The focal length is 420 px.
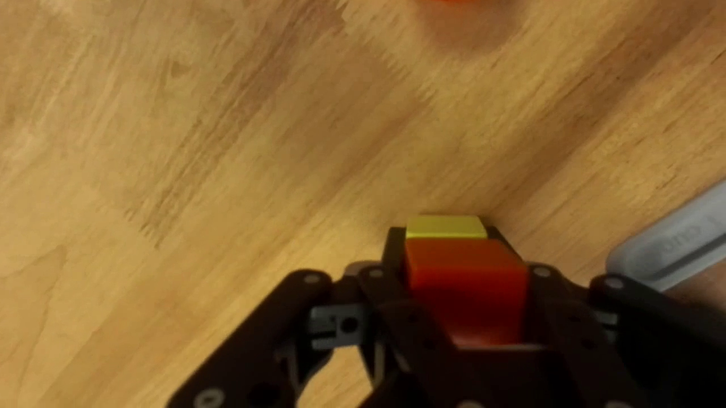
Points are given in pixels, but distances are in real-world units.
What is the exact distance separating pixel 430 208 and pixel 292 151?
0.062m

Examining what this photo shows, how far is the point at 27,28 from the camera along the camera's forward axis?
0.179m

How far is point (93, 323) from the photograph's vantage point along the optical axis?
20.5 cm

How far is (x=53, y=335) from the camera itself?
21.0cm

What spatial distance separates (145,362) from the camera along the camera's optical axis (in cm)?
20.6

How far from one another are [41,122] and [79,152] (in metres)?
0.022

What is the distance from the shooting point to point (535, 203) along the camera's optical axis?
16.6 cm

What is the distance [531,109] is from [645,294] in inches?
3.03

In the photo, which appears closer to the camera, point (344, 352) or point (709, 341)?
point (709, 341)

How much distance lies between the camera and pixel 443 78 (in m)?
0.161

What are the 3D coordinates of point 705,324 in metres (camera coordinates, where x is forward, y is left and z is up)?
(0.103, -0.084, -0.029)

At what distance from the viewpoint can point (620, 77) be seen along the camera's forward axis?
153 mm

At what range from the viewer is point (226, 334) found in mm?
196

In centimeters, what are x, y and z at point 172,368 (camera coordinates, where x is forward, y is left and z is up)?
(20.4, 9.4, -8.0)

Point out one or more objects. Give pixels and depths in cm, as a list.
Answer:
- yellow block (446, 226): 15.8 cm
- orange block (467, 289): 12.3 cm

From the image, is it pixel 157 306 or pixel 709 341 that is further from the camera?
pixel 157 306

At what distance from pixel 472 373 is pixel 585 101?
0.123 m

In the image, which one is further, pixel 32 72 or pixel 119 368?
pixel 119 368
